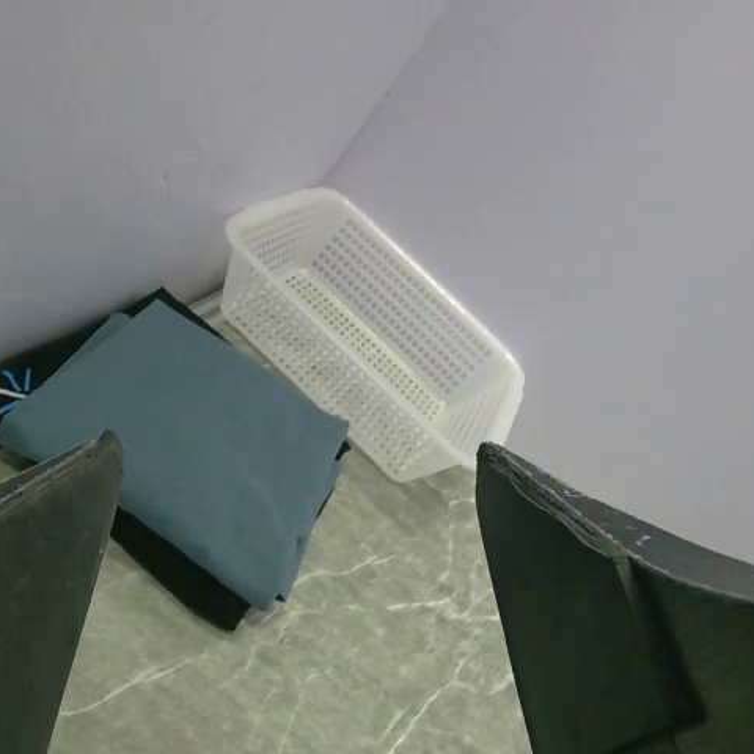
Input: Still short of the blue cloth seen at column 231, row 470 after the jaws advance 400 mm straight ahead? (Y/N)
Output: N
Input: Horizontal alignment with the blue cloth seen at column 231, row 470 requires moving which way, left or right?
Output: Relative to my fingers, the blue cloth seen at column 231, row 470 is on my left.
